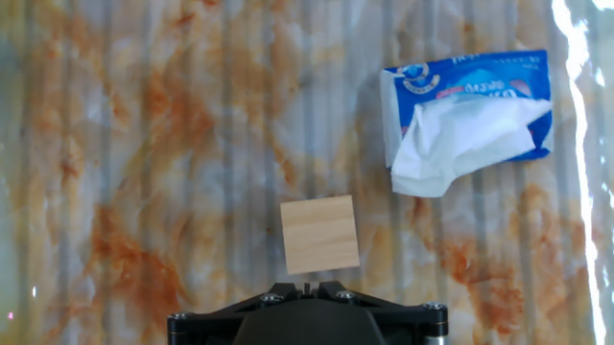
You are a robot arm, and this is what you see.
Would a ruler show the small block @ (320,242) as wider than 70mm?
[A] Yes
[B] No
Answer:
[B]
